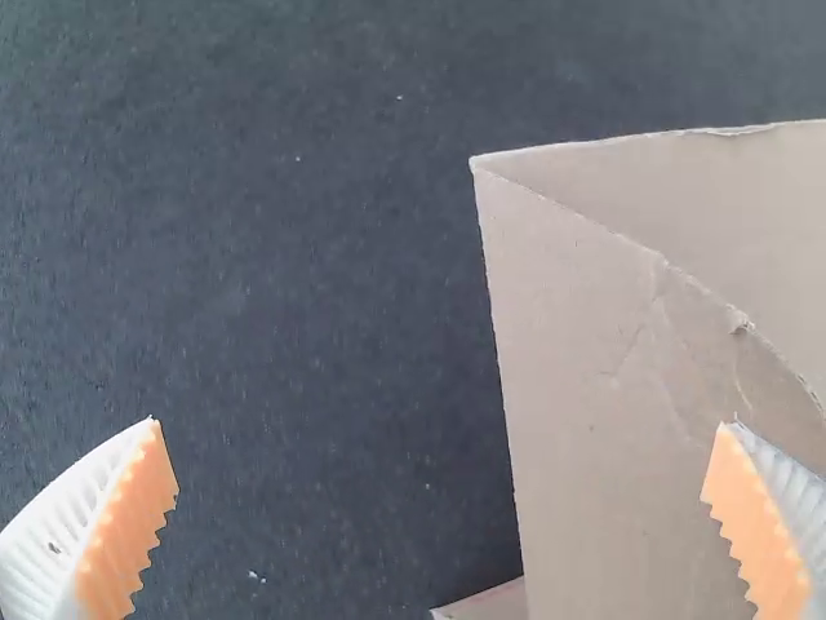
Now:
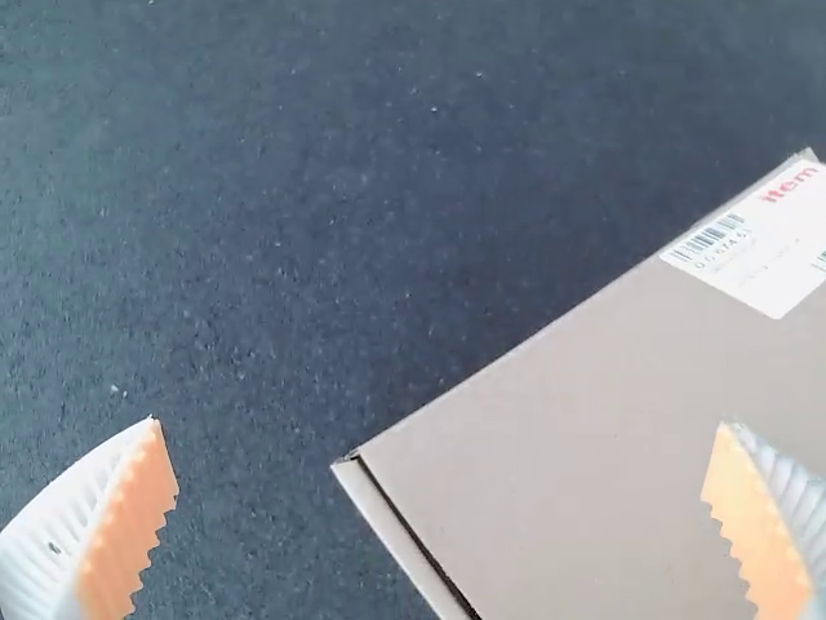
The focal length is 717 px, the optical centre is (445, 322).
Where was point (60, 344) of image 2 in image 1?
[190, 520]
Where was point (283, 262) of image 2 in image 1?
[430, 479]
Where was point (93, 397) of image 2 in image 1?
[227, 578]
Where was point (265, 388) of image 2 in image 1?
[405, 591]
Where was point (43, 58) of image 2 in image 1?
[169, 189]
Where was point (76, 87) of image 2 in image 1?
[212, 239]
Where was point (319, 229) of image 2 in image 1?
[465, 451]
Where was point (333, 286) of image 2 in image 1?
[474, 506]
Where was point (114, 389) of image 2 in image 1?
[251, 575]
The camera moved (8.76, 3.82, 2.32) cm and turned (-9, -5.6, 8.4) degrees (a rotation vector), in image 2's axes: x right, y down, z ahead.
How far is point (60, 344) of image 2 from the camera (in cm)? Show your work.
Same point in image 1: (190, 520)
Lens distortion: too large to triangulate
Depth ≈ 24.0 cm
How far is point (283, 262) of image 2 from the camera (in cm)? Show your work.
Same point in image 1: (430, 479)
Lens distortion: small
With the camera's turn undone = (430, 479) rotated by (9, 5.6, -8.4) degrees = (514, 360)
Shift in x = 514 − 283 = 231 px
Pixels from centre = 514 − 445 = 69 px
Depth = (focal length × move right − pixels from centre × move ahead) / shift = (717 × 8.76 − 69 × 2.32) / 231 = (6280.92 − 160.08) / 231 = 6120.84 / 231 = 26.5 cm
